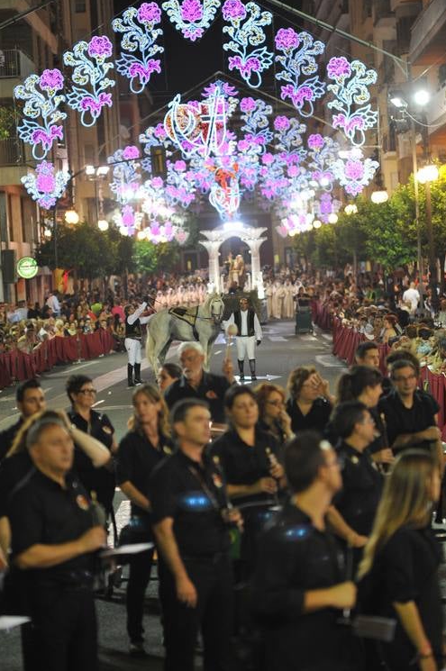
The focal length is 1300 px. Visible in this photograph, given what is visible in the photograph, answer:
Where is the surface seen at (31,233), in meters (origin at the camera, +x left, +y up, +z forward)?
(8.62, 4.57, 58.23)

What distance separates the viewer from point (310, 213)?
240 ft

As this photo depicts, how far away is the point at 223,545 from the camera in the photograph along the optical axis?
22.0ft

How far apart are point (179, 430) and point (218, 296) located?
18636 millimetres

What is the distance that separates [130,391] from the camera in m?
26.8

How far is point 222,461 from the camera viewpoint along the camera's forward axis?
767cm

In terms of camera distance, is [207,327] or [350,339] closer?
[207,327]

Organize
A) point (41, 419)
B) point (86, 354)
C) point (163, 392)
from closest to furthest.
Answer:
point (41, 419) → point (163, 392) → point (86, 354)

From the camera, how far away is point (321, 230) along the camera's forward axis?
2573 inches

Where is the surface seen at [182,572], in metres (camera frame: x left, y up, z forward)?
(0.20, -1.19, 6.49)

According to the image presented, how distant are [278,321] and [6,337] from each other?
1096 inches

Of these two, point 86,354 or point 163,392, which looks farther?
point 86,354

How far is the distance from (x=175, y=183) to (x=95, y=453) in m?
51.9

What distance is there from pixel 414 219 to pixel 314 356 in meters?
5.18

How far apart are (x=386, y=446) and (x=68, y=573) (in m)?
3.24

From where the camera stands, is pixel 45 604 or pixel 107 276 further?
pixel 107 276

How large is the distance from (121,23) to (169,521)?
1258 inches

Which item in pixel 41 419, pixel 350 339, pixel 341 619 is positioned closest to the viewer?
pixel 341 619

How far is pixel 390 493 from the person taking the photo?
5407mm

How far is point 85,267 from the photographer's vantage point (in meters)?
58.3

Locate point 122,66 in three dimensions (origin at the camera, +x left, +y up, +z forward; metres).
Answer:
(2.88, 7.76, 37.49)

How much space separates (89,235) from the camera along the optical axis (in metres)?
57.0

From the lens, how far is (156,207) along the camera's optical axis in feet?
210
